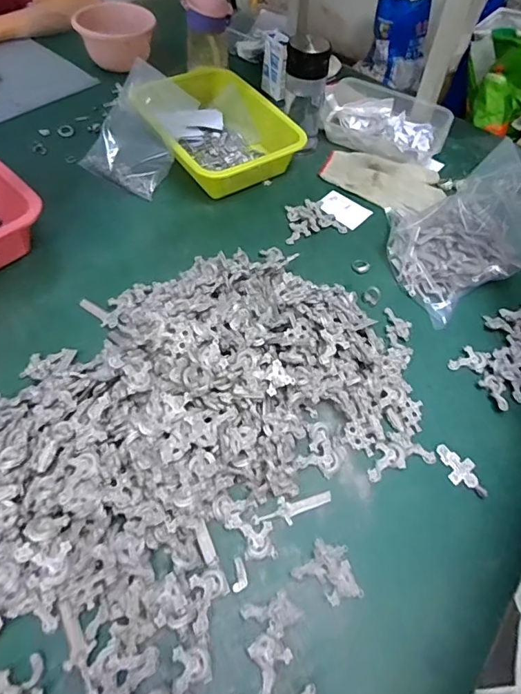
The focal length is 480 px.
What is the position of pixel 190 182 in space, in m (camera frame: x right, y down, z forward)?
(-0.106, -0.256, 0.701)

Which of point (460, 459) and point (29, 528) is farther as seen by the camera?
point (460, 459)

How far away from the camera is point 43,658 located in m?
0.43

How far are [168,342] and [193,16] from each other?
60.0 cm

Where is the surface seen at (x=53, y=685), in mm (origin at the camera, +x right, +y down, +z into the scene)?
(-149, 237, 423)

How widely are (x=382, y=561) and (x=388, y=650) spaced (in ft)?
0.20

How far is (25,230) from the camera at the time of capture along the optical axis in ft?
1.99

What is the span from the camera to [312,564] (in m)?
0.46

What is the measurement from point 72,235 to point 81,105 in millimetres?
326

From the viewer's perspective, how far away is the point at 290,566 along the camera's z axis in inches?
18.31

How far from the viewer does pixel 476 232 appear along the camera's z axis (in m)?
0.61

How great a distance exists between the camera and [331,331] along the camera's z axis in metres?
0.53

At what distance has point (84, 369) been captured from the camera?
0.54 metres

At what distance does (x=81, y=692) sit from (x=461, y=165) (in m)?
0.83

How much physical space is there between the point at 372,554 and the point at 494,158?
0.52 m

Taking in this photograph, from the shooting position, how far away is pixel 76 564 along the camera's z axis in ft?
1.46

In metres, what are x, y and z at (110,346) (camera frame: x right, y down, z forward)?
(-0.164, -0.009, 0.555)

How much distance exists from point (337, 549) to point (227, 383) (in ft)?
0.57

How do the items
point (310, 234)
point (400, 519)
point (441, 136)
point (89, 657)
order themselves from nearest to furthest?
1. point (89, 657)
2. point (400, 519)
3. point (310, 234)
4. point (441, 136)

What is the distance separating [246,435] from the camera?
0.47 meters

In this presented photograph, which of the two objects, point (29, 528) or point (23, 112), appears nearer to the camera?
point (29, 528)

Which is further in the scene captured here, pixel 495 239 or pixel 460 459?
pixel 495 239

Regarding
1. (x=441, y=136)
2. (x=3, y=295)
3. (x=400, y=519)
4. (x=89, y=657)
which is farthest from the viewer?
(x=441, y=136)
